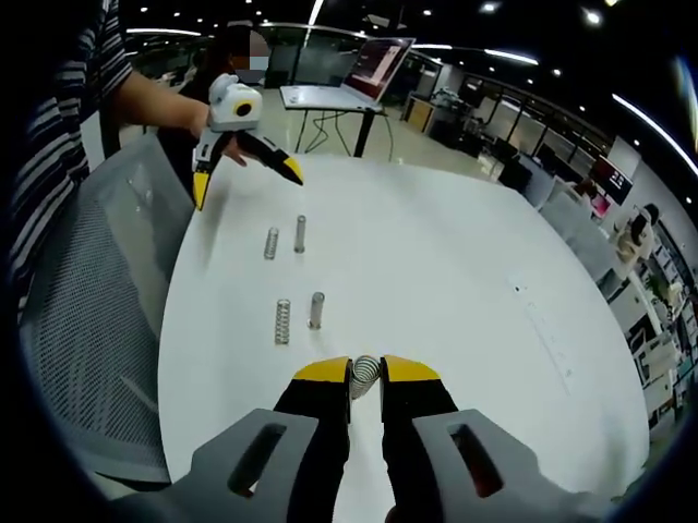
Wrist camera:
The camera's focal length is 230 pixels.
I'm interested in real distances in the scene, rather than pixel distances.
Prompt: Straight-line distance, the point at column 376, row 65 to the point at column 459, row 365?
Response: 78.1 centimetres

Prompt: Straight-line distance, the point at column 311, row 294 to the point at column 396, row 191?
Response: 35.5 centimetres

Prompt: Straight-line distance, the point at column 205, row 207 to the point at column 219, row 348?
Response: 27.0 centimetres

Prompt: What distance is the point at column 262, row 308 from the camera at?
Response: 25.1 centimetres

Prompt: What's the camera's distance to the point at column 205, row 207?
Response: 34.7 centimetres

